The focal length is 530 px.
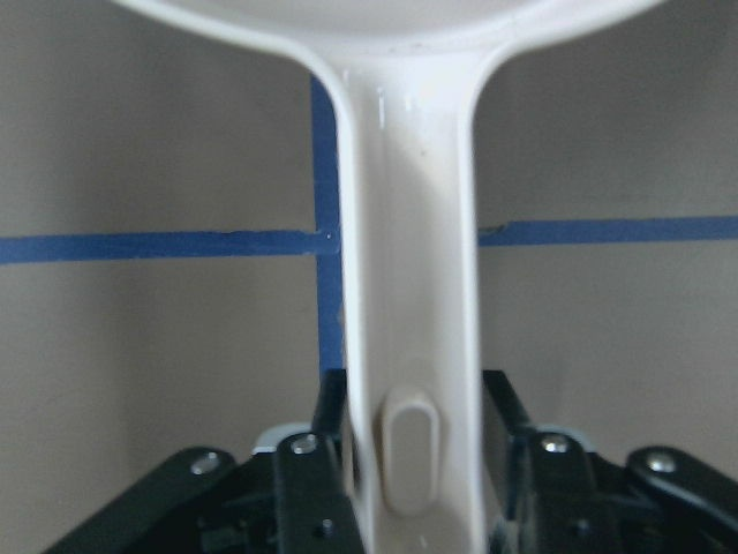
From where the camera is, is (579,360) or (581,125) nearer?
(581,125)

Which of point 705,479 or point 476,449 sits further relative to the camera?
point 476,449

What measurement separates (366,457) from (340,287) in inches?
3.14

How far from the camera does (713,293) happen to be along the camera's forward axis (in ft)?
0.743

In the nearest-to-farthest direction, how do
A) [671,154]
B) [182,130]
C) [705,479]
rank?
[705,479] → [182,130] → [671,154]

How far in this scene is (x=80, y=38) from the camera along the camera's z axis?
17.7 centimetres

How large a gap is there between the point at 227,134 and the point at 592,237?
0.146 m

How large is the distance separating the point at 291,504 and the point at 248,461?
0.061 feet

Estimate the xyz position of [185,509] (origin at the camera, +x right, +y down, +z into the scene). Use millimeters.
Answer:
(-32, 40, 91)

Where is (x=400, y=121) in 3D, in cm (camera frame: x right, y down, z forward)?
(0.8, -4.4, 15.2)

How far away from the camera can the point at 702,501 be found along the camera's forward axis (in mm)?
92

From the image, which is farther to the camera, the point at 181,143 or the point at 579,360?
the point at 579,360

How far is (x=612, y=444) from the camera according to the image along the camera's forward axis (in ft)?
0.780

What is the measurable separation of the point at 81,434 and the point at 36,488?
31mm

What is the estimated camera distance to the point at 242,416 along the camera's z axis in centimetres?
21.5

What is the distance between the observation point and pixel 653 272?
0.221 meters

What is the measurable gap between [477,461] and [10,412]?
179mm

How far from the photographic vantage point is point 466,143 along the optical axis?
0.493ft

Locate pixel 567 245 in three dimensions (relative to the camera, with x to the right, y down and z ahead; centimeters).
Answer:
(7.8, -1.2, 21.4)

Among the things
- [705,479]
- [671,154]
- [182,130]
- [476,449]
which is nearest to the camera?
[705,479]

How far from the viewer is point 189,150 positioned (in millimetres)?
190

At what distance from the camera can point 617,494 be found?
0.334 ft

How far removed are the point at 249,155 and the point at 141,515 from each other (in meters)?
0.134
